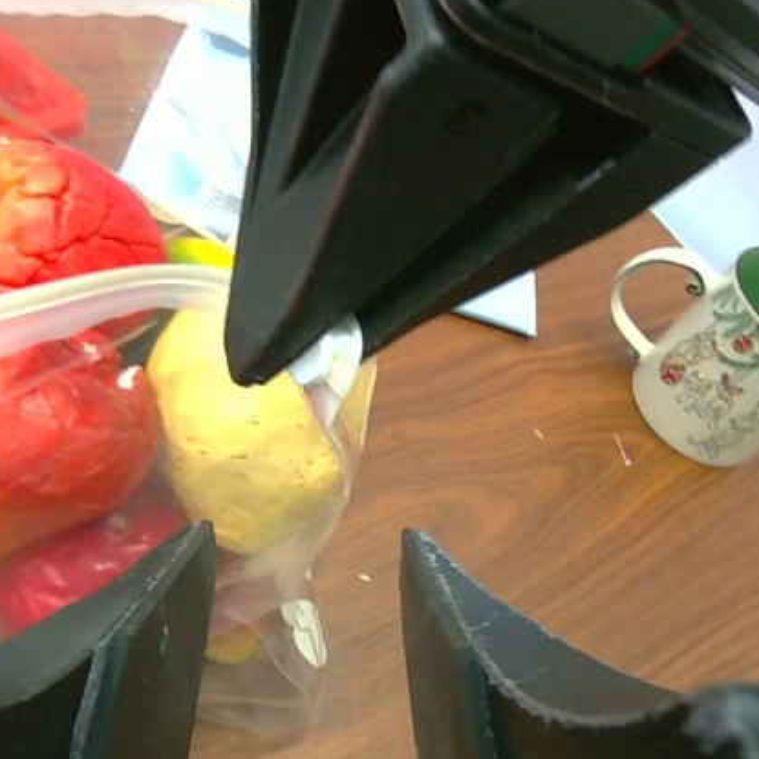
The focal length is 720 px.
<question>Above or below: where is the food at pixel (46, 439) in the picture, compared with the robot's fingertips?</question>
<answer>Above.</answer>
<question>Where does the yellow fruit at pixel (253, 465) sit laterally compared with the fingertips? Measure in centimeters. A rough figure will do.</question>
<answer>2 cm left.</answer>
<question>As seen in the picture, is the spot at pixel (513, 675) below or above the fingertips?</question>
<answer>Below.</answer>
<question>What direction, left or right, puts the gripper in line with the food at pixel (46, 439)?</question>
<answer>Left.</answer>
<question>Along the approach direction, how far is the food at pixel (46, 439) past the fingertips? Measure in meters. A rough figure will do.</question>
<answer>Approximately 0.04 m.</answer>
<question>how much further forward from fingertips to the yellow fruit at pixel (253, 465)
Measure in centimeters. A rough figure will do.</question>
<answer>Approximately 5 cm.</answer>
